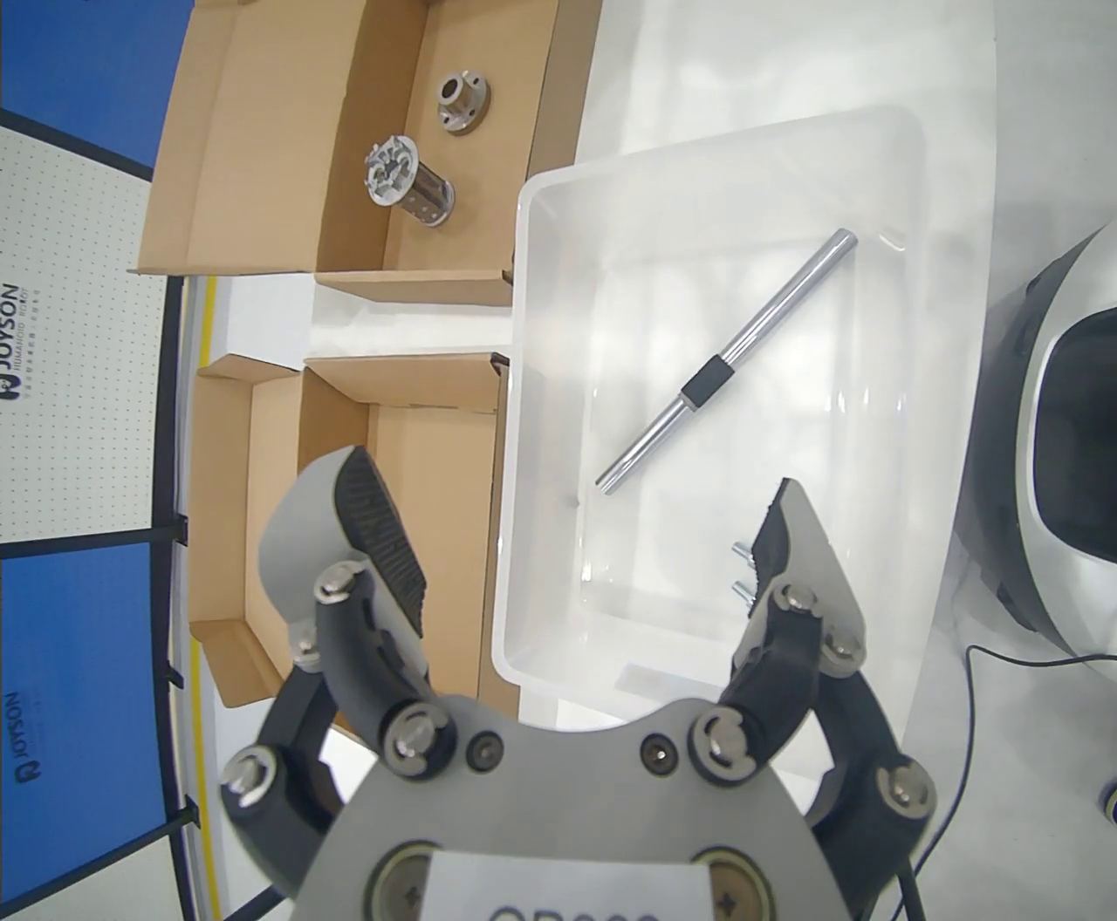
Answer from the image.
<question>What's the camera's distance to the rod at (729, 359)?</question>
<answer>It's about 26.7 cm away.</answer>
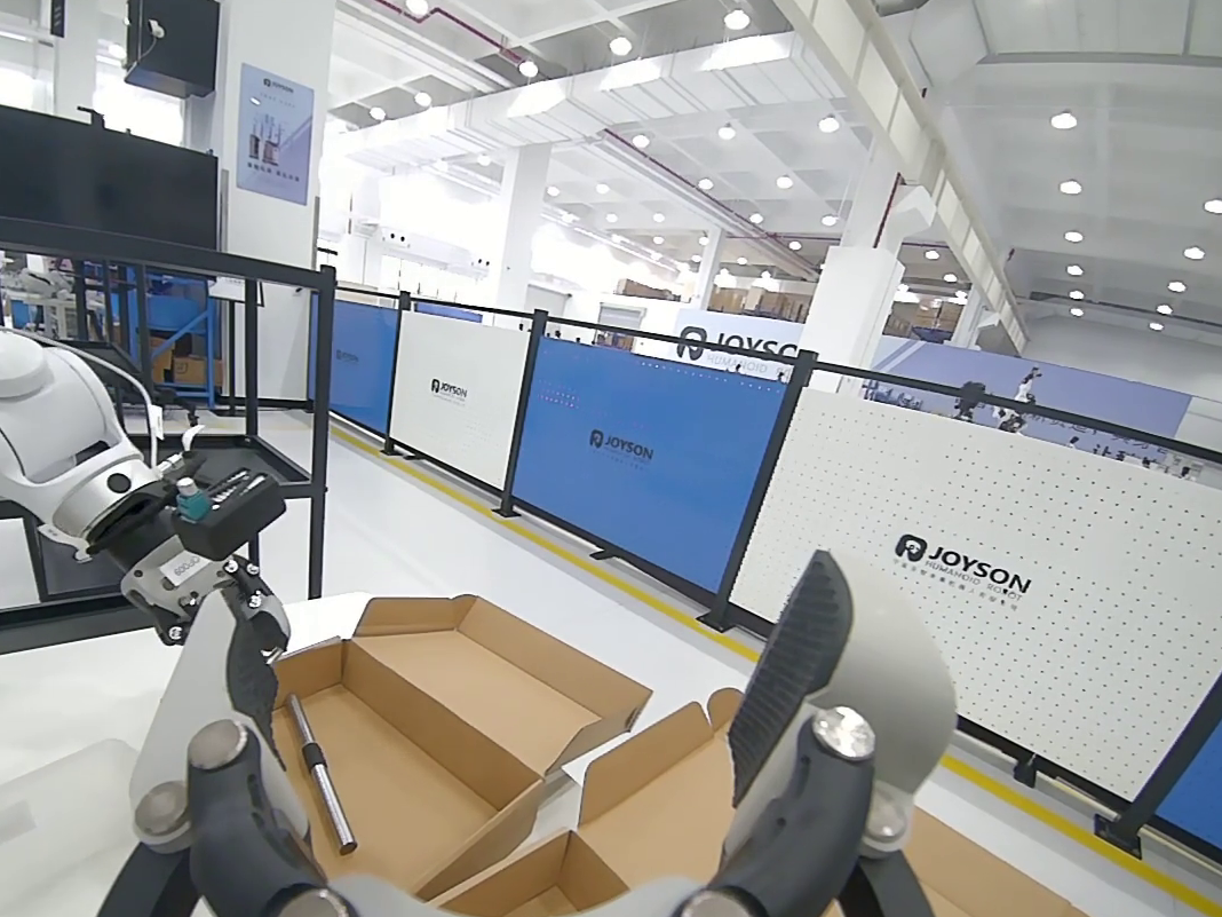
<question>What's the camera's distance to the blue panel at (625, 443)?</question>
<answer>It's about 234.5 cm away.</answer>
